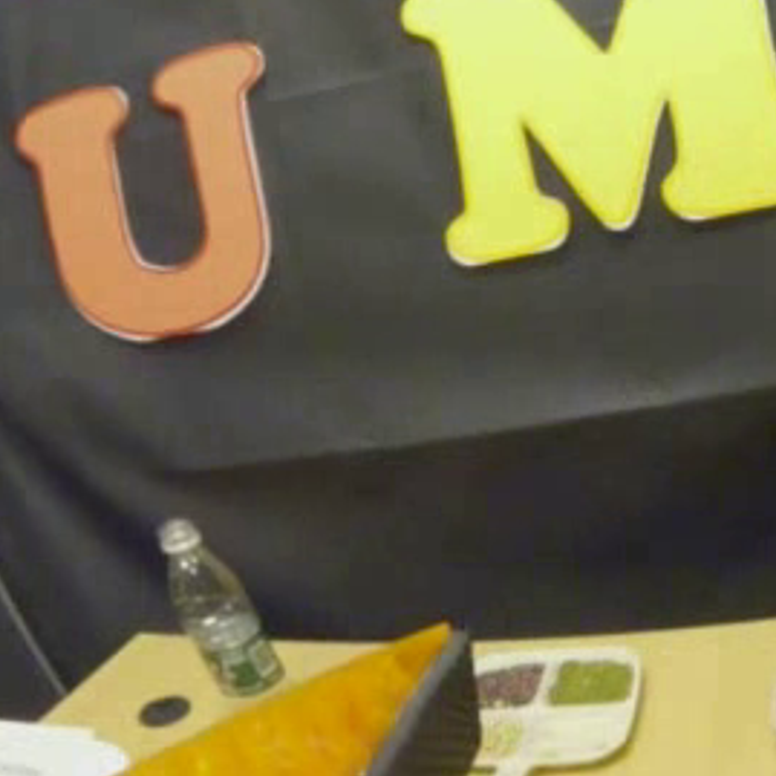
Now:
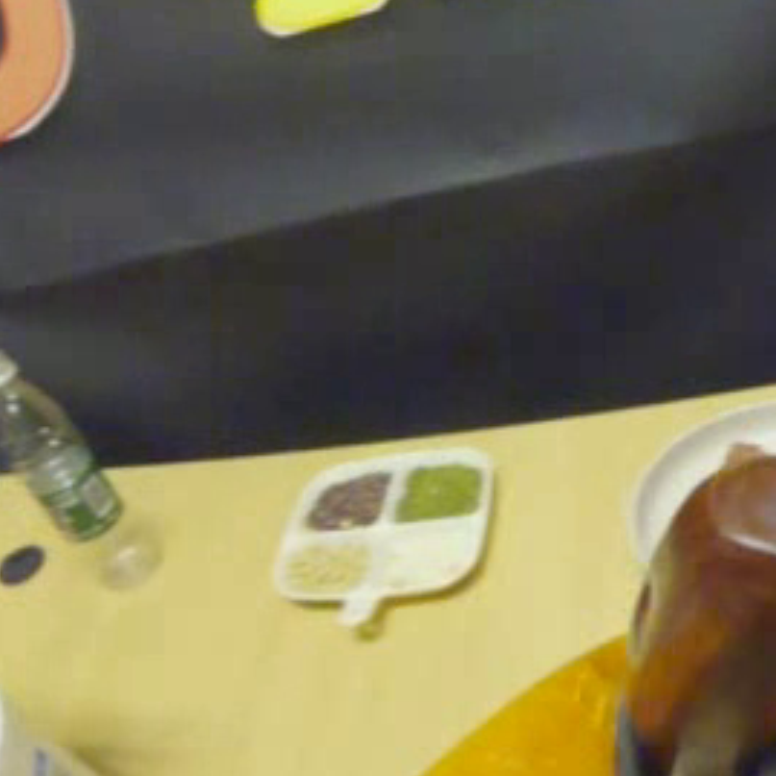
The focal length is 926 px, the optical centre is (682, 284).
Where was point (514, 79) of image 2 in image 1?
[674, 313]
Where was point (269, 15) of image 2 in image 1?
[458, 246]
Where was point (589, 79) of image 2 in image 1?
[747, 316]
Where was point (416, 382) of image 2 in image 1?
[569, 586]
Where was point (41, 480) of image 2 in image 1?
[207, 638]
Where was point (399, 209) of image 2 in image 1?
[567, 427]
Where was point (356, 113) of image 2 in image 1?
[528, 335]
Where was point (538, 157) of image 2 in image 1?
[697, 386]
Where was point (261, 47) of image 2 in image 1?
[448, 273]
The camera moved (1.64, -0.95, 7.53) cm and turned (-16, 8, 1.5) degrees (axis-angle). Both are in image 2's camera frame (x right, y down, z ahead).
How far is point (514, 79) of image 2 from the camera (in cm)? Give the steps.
In image 1: (674, 313)
Lens distortion: too large to triangulate
Depth ≈ 73.6 cm
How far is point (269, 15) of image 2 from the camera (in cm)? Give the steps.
In image 1: (458, 246)
Lens distortion: too large to triangulate
Depth ≈ 69.0 cm
